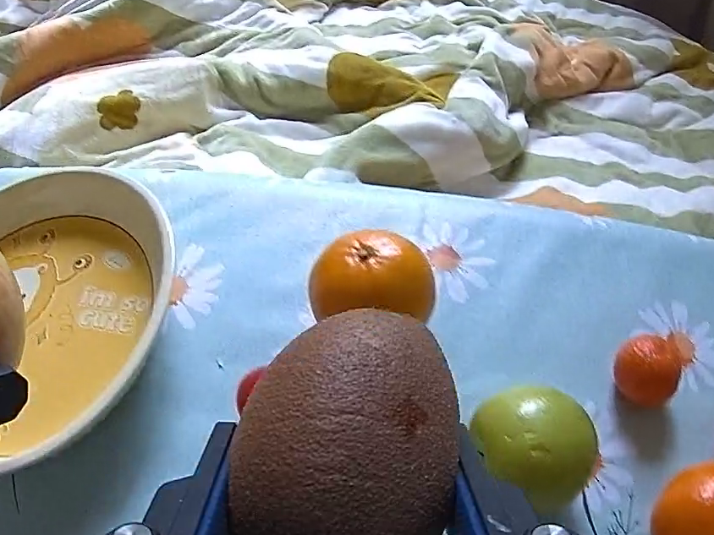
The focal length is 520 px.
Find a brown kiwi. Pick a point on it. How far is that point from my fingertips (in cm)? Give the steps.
Where the fingertips would meet: pixel (340, 451), depth ~ 12.9 cm
Brown kiwi: pixel (342, 479), depth ~ 8.9 cm
Forward = object depth - fingertip depth = 8.9 - 12.9 = -4.0 cm
Right of the fingertips ~ 0.0 cm
Down from the fingertips ~ -0.6 cm
Distance = sqrt(forward**2 + right**2 + down**2) = sqrt((-4.0)**2 + 0.0**2 + (-0.6)**2) = 4.0 cm
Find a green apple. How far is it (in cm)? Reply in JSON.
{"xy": [535, 438], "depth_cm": 17.4}
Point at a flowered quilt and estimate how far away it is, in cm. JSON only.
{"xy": [314, 56], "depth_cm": 66.5}
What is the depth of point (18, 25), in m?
0.765
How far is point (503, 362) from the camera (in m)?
0.248
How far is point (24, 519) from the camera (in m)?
0.204
